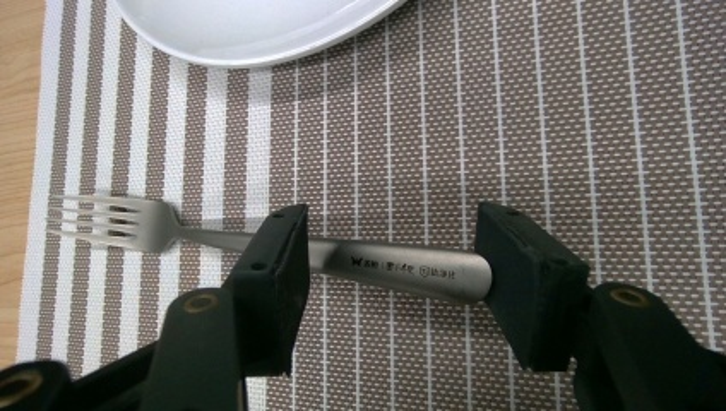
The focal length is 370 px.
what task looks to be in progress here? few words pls Picking up or placing a fork
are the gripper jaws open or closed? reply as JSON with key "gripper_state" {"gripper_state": "open"}
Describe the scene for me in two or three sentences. A metal fork lies on a brown and white striped woven placemat, with its handle between two black gripper fingers. Part of a white plate shows at the top of the view. A strip of light wood surface is visible along the left edge.
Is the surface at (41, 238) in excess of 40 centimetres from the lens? nope
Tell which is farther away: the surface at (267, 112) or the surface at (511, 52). the surface at (267, 112)
